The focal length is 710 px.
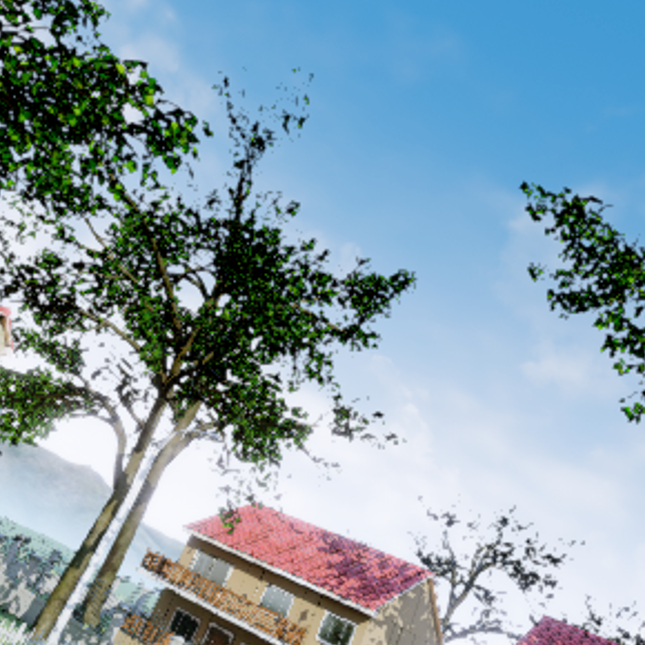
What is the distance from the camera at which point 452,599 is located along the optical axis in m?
68.9

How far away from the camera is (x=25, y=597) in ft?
119

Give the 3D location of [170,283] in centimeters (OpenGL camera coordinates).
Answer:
(-682, 209, -3275)

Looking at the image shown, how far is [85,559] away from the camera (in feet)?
103

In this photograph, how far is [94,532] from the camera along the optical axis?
31765 millimetres

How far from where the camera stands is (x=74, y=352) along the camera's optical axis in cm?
3829

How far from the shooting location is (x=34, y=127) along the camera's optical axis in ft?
22.3

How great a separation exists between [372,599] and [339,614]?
6.19 feet

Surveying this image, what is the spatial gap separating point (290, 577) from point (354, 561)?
169 inches

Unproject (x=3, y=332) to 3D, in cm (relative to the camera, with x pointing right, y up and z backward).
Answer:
(-1176, -4, -2751)

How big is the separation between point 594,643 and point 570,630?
130cm

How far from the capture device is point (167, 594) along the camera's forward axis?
4516cm

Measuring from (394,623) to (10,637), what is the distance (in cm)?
2125

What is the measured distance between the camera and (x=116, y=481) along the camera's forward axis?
1288 inches

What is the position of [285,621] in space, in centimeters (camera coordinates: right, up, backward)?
(-166, -1415, -3848)

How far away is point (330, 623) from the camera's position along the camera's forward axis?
3979 cm

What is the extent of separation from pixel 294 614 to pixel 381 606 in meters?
4.88
